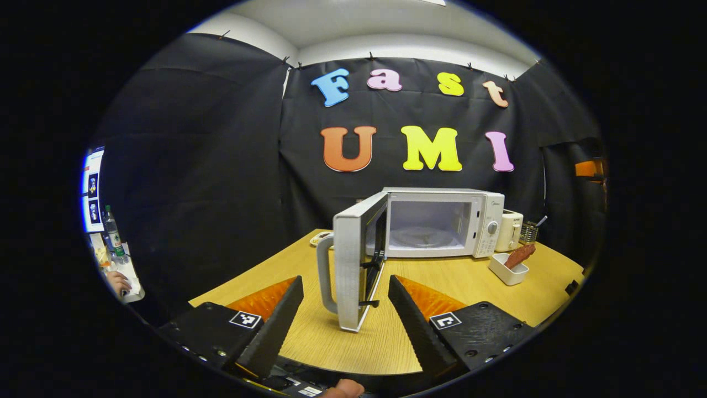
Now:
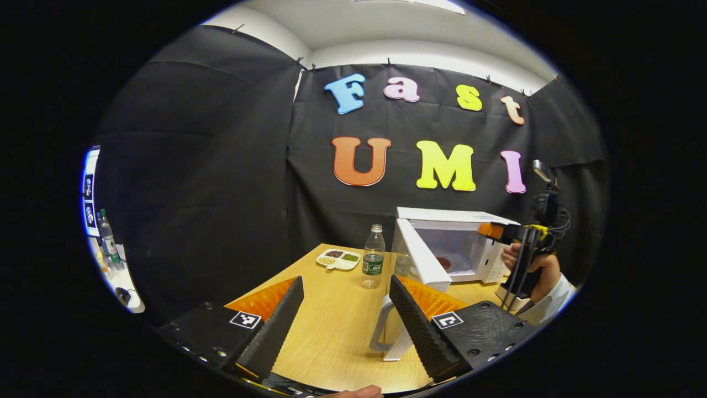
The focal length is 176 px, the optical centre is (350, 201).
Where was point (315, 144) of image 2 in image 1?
[304, 136]
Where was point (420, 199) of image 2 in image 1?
[407, 181]
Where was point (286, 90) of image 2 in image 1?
[275, 88]
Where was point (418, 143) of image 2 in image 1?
[403, 129]
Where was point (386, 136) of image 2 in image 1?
[371, 124]
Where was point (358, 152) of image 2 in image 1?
[345, 141]
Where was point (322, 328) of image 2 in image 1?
[313, 297]
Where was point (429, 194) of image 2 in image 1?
[416, 176]
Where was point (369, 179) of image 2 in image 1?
[357, 164]
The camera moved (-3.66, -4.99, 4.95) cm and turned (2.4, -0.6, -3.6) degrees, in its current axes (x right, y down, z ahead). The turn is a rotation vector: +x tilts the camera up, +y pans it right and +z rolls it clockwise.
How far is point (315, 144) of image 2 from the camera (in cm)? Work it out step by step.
In image 1: (304, 136)
Lens distortion: too large to triangulate
Depth by eye ≈ 89.2 cm
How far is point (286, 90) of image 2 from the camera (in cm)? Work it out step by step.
In image 1: (275, 88)
Lens distortion: too large to triangulate
Depth by eye ≈ 78.0 cm
